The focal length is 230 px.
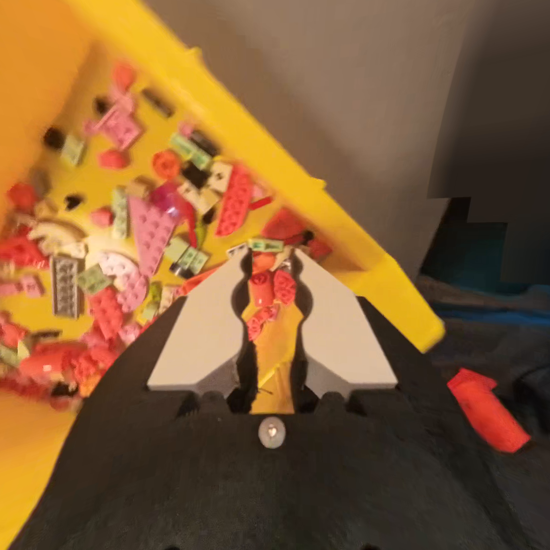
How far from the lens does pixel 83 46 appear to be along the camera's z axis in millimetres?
115

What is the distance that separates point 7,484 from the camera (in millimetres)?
162

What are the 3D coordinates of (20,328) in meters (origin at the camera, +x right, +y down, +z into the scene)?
(-0.190, 0.040, 0.172)

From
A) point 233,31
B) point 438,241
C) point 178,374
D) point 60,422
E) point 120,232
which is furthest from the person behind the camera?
point 438,241

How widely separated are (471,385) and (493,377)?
0.667 feet

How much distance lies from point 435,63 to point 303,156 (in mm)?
96

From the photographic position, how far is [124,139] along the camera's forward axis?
0.134m

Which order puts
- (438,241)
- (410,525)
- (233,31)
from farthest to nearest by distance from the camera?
(438,241) > (233,31) > (410,525)

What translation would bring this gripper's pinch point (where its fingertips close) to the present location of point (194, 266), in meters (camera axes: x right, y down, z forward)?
(-0.060, 0.009, 0.019)

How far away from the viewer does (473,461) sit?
49mm

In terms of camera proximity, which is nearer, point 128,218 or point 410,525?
point 410,525

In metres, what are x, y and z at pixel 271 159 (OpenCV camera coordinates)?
(-0.002, -0.054, 0.109)

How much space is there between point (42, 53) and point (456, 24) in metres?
0.218

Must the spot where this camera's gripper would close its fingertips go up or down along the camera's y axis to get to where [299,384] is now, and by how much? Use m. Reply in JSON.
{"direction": "down", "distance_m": 0.076}

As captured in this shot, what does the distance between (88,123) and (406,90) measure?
0.630 feet

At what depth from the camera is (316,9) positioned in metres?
0.125

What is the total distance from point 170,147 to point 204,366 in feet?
0.440

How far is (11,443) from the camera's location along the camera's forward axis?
0.575 ft

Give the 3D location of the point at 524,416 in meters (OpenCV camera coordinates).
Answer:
(1.626, 0.923, 1.501)

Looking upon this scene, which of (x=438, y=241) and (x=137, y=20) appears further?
(x=438, y=241)

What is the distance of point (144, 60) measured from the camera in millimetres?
88

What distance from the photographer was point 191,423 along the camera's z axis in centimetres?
5.1

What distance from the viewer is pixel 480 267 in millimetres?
300

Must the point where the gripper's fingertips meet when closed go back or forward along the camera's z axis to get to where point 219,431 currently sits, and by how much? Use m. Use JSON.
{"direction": "back", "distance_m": 0.102}

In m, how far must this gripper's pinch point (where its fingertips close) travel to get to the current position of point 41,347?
0.199

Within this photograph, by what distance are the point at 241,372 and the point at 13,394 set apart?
0.253m

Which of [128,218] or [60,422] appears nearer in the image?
[128,218]
